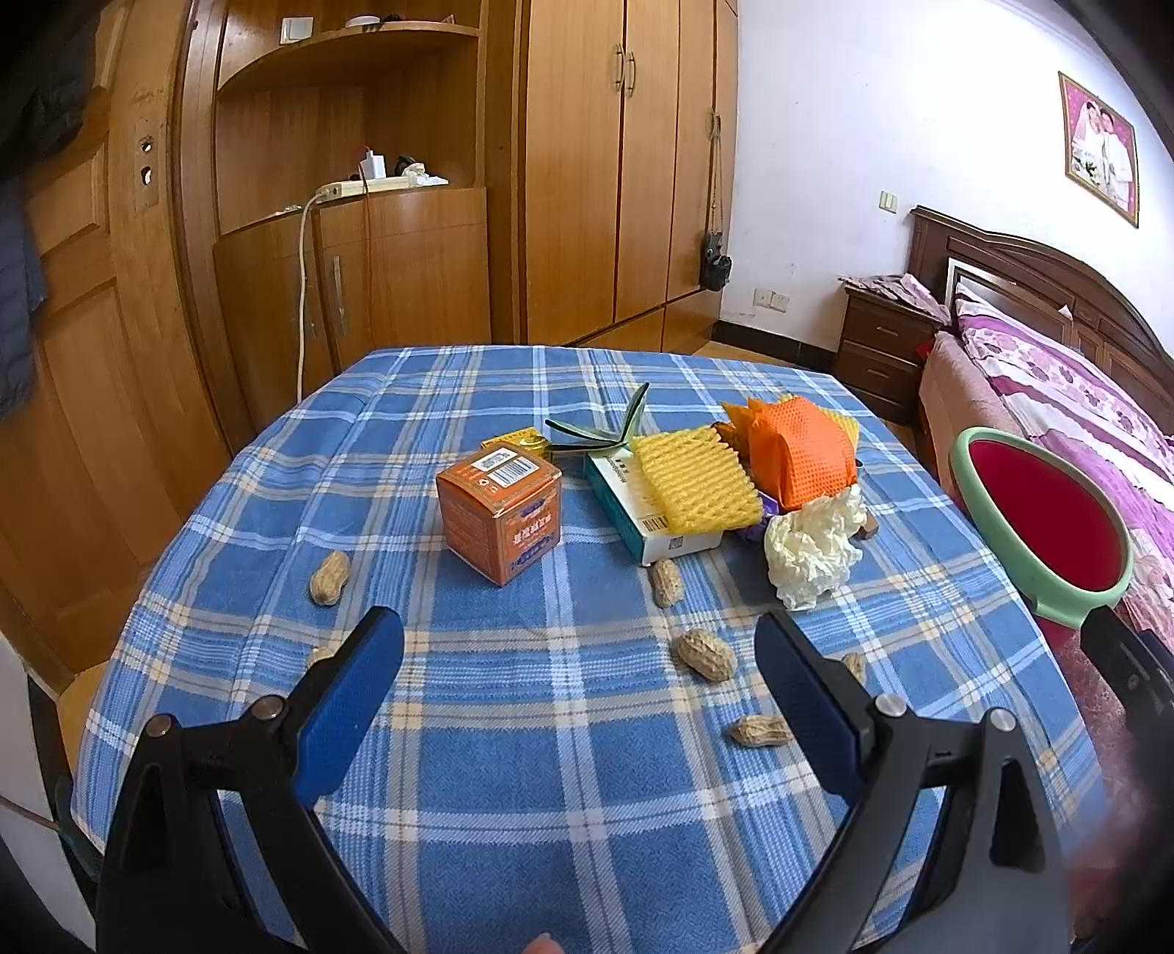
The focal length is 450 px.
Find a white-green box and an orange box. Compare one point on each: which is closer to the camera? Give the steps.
White-green box: at (645, 514), depth ≈ 23.2 cm
Orange box: at (500, 516), depth ≈ 18.9 cm
Comparison: 18.9 < 23.2
Closer: orange box
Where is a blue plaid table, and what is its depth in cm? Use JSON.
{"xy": [513, 770], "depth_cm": 14.3}
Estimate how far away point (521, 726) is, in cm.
15.8
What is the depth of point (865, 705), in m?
0.063
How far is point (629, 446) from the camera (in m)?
0.263
